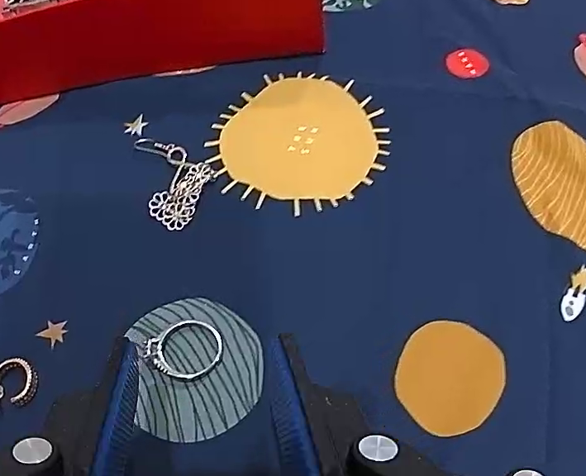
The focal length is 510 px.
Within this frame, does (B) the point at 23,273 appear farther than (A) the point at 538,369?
Yes

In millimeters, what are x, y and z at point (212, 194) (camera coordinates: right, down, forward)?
(-29, -16, 185)

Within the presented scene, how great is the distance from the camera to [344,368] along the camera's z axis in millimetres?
148

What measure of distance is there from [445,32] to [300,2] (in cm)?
7.7

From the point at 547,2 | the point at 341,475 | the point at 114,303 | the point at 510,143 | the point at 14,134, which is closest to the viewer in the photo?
the point at 341,475

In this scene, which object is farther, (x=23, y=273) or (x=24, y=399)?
(x=23, y=273)

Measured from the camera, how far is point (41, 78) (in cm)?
21.6

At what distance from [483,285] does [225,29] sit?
0.479 ft

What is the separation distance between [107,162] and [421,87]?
0.14 m

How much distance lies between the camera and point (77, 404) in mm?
90

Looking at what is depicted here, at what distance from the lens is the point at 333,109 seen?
0.665 feet

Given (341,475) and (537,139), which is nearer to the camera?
(341,475)

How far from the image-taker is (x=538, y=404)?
0.447ft

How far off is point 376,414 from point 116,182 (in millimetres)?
130

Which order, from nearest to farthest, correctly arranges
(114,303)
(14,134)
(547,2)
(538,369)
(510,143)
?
1. (538,369)
2. (114,303)
3. (510,143)
4. (14,134)
5. (547,2)

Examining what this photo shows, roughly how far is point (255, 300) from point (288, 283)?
1.2cm

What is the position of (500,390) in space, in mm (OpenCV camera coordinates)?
(63, 45, 140)

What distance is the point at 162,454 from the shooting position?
137mm

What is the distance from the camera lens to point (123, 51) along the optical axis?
21.0 cm

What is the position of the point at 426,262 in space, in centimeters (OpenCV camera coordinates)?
(4.4, 0.8, 16.4)

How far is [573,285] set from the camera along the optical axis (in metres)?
0.15

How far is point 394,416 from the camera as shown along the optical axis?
13.9 centimetres

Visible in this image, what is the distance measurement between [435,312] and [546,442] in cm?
5.4
